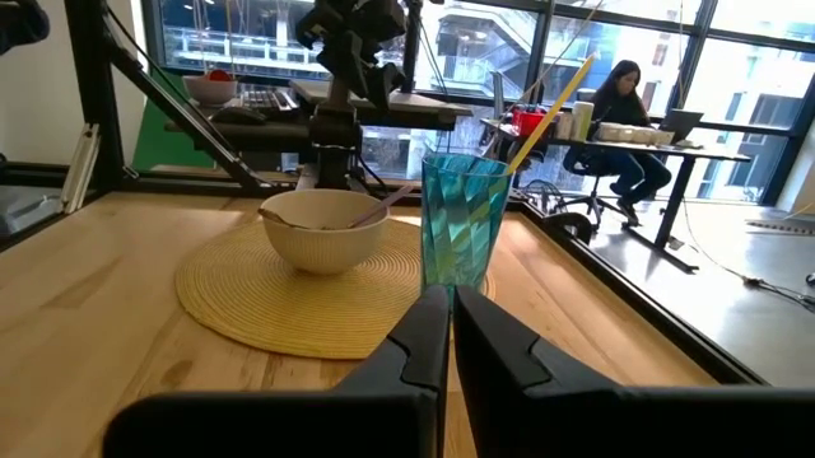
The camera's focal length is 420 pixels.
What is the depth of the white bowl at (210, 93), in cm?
122.8
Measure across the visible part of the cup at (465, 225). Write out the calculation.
Real size ≈ 6.9 cm
Edge pixels: (422, 225), (499, 225)
Size in the image = 499 - 422 = 77 px
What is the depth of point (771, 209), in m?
4.07
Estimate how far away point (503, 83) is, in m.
3.19
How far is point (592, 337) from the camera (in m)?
0.41
